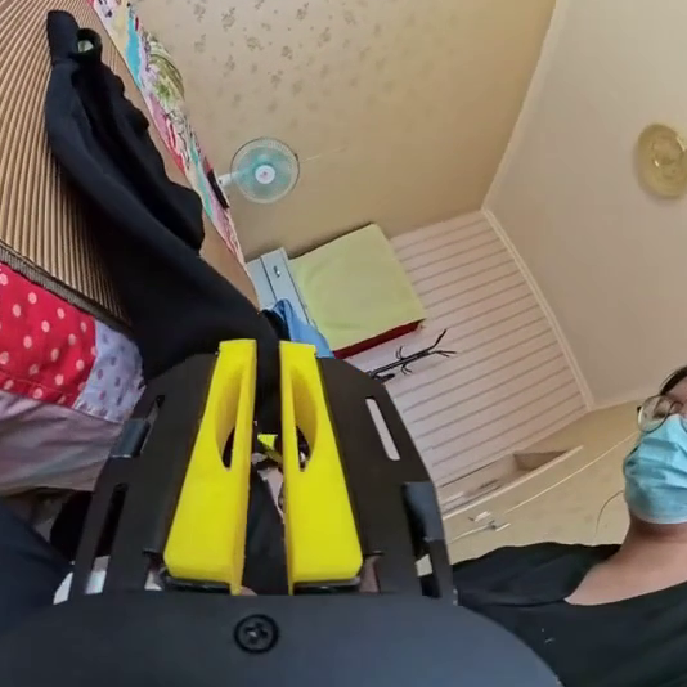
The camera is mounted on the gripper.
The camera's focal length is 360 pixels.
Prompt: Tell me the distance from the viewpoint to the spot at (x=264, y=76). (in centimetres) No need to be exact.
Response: 159 centimetres

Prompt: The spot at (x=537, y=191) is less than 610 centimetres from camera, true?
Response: Yes

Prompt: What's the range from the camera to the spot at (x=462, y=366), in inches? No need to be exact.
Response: 126 inches

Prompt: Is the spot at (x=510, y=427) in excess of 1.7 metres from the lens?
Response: Yes

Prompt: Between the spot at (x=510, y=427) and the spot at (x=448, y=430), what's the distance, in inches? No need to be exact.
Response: 24 inches

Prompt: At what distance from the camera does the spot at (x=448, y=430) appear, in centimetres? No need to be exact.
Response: 304 centimetres

